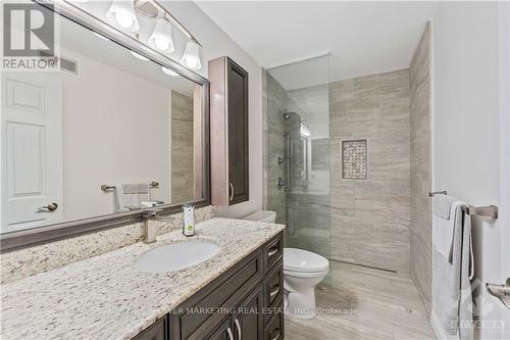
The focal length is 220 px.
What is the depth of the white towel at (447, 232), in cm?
119.0
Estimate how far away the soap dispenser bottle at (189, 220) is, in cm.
130.4
